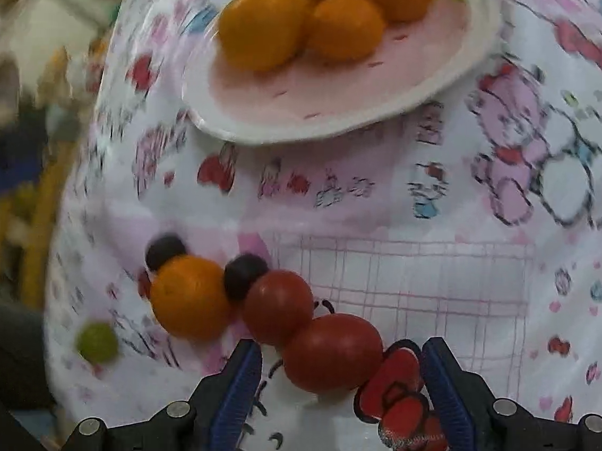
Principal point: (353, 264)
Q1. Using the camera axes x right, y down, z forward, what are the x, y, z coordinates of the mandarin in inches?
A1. [-2.7, 0.7, 5.4]

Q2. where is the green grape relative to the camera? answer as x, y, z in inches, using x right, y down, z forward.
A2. [-5.9, 2.0, 6.1]

